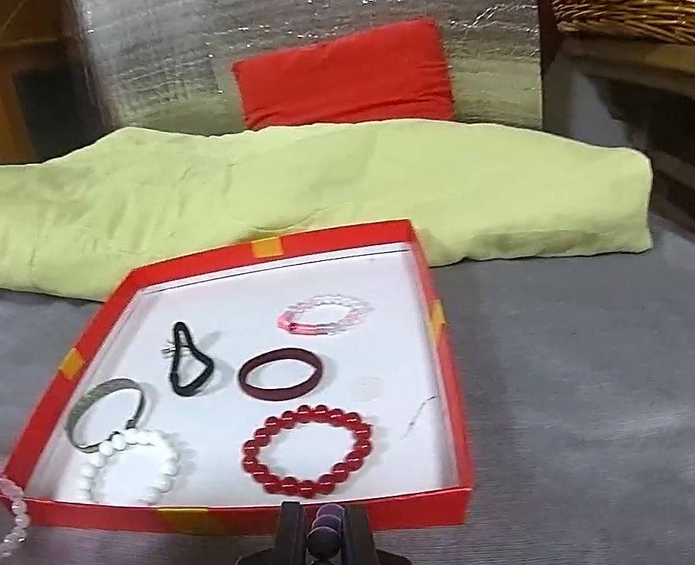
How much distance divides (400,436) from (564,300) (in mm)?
200

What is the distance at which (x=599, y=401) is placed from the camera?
246 mm

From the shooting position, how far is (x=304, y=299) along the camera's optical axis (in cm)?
35.4

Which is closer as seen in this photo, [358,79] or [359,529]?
[359,529]

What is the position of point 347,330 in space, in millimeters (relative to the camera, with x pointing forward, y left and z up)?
(313, 0, -33)

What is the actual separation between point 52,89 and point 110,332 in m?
0.863

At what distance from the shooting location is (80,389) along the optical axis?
0.976 ft

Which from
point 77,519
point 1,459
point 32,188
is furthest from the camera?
point 32,188

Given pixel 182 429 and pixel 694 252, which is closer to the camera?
pixel 182 429

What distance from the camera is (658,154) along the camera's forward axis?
2.716ft

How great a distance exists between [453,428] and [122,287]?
1.056 feet

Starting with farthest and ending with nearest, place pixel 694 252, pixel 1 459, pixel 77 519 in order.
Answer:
pixel 694 252
pixel 1 459
pixel 77 519

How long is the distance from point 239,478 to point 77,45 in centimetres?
108.4

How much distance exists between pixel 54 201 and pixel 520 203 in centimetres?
49.0

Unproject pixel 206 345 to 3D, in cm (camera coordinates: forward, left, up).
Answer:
(32.3, 10.2, -4.4)

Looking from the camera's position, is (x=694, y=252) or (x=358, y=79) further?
(x=358, y=79)

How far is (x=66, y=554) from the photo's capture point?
181 mm

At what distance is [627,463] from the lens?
20.3cm

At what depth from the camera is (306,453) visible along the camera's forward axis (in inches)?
8.84

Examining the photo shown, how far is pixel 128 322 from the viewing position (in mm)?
375

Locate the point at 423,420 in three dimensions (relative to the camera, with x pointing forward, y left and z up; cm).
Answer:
(23.7, -4.1, -7.2)

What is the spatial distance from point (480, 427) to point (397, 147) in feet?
1.069

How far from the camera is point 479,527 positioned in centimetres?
18.1
